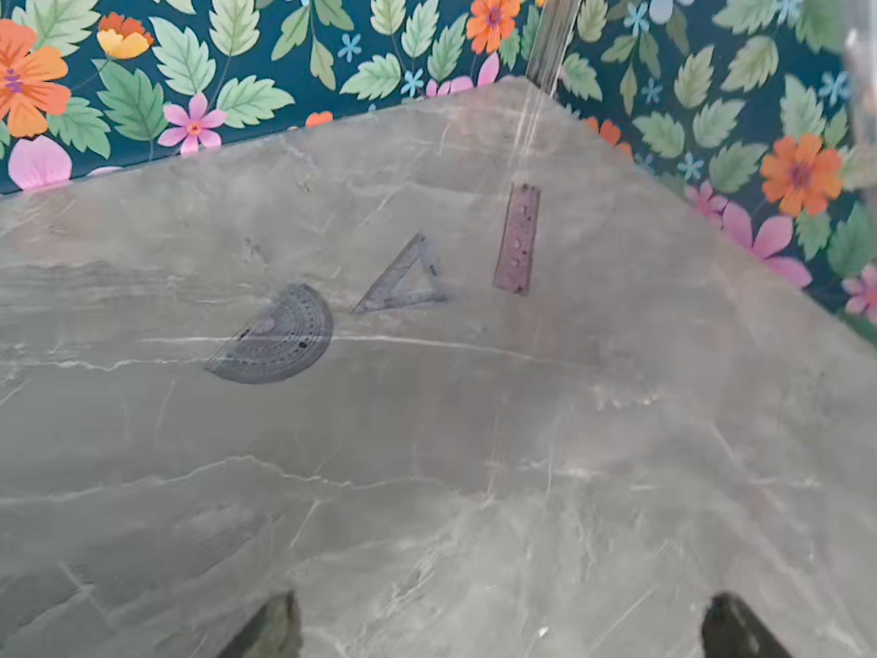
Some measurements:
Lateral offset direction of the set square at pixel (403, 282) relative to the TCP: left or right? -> left
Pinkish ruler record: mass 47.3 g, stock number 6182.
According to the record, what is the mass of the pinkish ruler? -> The record gives the pinkish ruler's mass as 47.3 g.
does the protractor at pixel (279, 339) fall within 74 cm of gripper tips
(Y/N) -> Y
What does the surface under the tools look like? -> It is a grey surface with pale, marble-like veins.
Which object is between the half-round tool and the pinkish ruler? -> The triangular set square is between them.
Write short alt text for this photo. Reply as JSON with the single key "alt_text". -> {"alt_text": "Three see-through geometry tools lying on a grey marbled surface in front of floral walls"}
